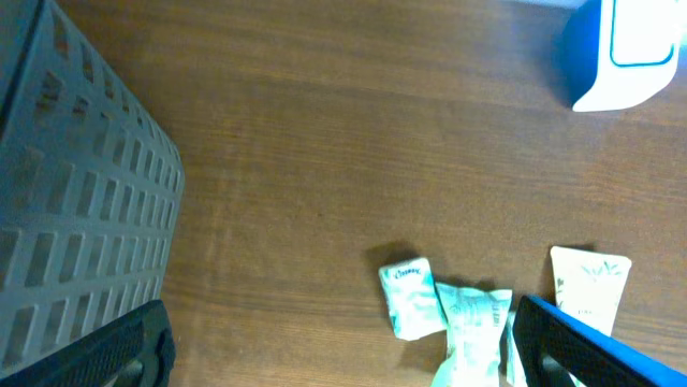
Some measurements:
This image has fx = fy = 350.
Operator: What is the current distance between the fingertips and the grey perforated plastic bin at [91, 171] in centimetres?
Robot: 19.3 cm
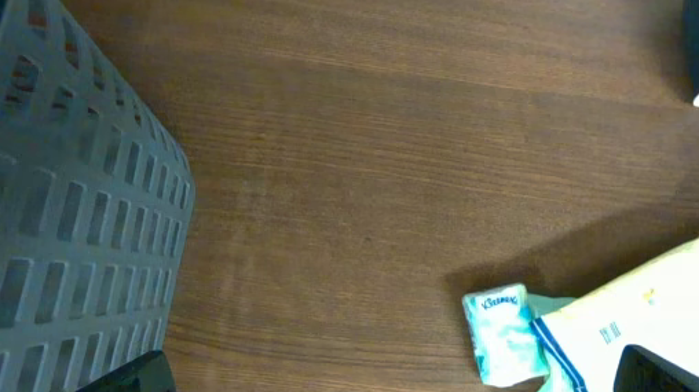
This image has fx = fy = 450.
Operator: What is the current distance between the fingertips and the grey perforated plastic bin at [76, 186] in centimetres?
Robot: 19.3 cm
